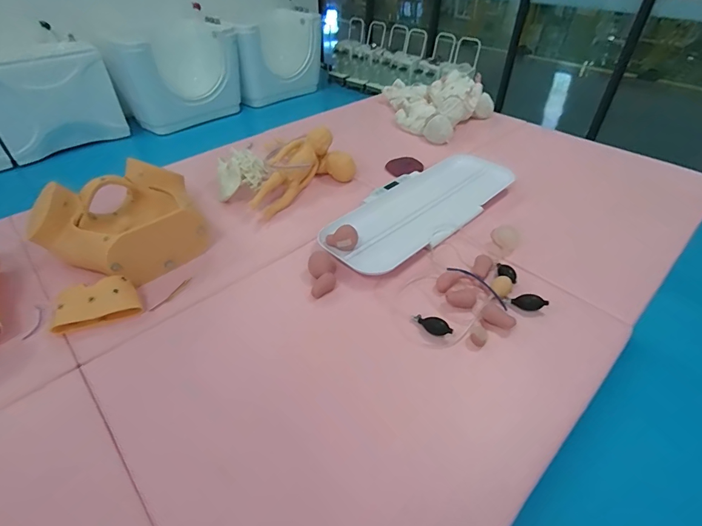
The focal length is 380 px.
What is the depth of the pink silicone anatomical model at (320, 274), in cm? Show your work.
Edge pixels: (316, 250), (321, 297)
Actual size ≈ 12.3 cm
Size in pixels = √((321 - 316)² + (297 - 250)²) = 47 px
Depth = focal length · actual size / size in pixels = 380 · 12.3 / 47 = 99.4 cm
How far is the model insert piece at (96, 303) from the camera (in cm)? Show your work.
Edge pixels: (50, 326), (141, 302)
Actual size ≈ 22.3 cm
Size in pixels = √((141 - 50)² + (326 - 302)²) = 94 px
Depth = focal length · actual size / size in pixels = 380 · 22.3 / 94 = 90.1 cm
